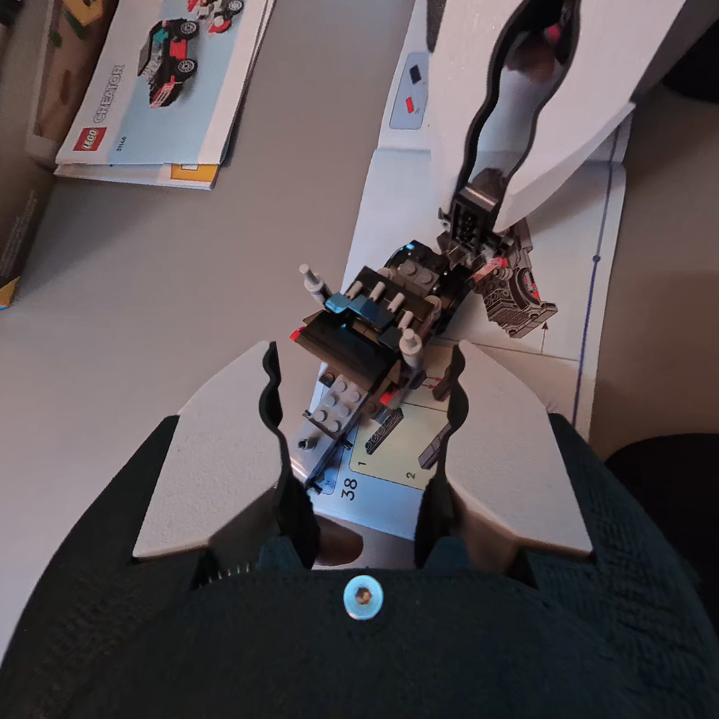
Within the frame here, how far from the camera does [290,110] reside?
0.706 ft

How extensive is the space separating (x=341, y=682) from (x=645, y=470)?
0.452 feet

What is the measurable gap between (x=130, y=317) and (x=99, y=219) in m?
0.078

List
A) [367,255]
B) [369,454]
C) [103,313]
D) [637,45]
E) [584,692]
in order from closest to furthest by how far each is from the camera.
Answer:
1. [584,692]
2. [637,45]
3. [369,454]
4. [367,255]
5. [103,313]

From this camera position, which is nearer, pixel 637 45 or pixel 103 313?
pixel 637 45

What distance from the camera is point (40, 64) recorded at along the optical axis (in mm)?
226

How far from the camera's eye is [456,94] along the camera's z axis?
12.4 centimetres

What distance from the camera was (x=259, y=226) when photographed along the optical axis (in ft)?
0.656

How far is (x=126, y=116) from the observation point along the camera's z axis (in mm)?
238

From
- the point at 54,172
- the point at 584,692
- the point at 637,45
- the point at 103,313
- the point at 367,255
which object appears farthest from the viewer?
the point at 54,172

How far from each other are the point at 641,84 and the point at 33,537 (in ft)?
1.069

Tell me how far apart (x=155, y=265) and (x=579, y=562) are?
24.1 cm

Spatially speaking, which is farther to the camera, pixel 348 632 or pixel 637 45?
pixel 637 45

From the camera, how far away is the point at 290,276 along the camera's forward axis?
18.9 centimetres

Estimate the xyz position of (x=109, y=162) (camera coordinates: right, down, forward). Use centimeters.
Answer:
(-16.6, -13.0, 23.0)

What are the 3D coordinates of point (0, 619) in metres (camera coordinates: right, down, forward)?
(-0.186, 0.135, 0.174)

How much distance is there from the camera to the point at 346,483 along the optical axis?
157mm

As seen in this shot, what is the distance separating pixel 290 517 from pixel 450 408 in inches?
2.28

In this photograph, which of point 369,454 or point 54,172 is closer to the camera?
point 369,454

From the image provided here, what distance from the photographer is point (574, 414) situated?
145 millimetres

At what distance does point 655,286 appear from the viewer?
15.0 cm

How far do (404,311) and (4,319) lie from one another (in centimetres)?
26.3

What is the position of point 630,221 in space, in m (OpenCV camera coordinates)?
(0.130, -0.066, 0.159)
